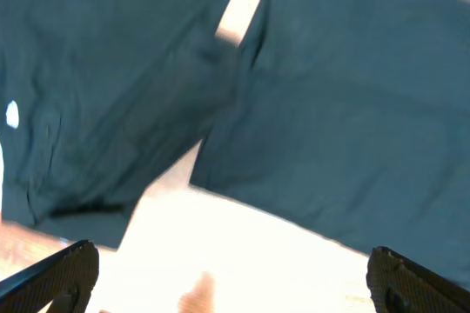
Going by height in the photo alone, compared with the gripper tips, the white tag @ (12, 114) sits higher.
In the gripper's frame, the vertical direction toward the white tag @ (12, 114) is down.
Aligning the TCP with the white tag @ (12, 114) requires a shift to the left.
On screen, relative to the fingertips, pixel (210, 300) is lower.
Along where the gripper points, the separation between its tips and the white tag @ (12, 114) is 10.3 inches.
